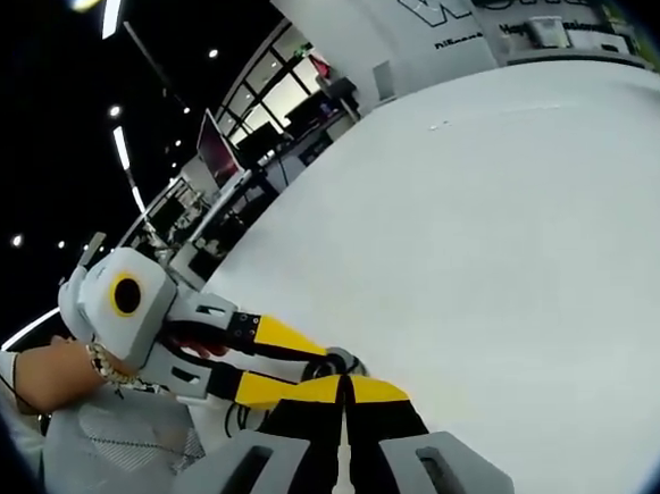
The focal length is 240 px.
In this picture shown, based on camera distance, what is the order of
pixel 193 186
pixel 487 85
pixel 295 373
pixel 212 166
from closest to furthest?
pixel 295 373 < pixel 487 85 < pixel 212 166 < pixel 193 186

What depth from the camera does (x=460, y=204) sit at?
0.640ft

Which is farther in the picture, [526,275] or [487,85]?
[487,85]

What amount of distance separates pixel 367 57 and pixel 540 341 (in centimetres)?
249.9

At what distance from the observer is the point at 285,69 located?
292.9 cm

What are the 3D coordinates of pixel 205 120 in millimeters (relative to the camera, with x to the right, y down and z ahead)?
(-395, -396, 605)

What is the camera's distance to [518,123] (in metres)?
0.23

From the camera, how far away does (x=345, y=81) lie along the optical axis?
202.7 centimetres

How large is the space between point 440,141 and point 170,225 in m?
3.80

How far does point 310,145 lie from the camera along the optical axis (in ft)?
6.91

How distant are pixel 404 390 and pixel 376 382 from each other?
4.1 centimetres

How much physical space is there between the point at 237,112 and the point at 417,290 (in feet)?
16.35

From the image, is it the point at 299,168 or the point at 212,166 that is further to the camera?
the point at 299,168

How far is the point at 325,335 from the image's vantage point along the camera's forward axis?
18.5 cm

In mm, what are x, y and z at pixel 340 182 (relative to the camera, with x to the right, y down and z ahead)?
(18, -122, 442)

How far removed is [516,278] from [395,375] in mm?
96

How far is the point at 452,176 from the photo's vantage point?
23.4cm

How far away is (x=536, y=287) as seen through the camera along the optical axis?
101mm

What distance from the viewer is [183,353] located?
0.14 meters

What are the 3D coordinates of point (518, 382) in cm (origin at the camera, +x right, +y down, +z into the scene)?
(9.1, 6.5, 7.6)

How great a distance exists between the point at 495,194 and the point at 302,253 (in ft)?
0.78

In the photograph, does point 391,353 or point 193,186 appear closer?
point 391,353

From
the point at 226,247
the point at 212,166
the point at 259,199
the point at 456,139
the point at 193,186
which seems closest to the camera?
the point at 456,139
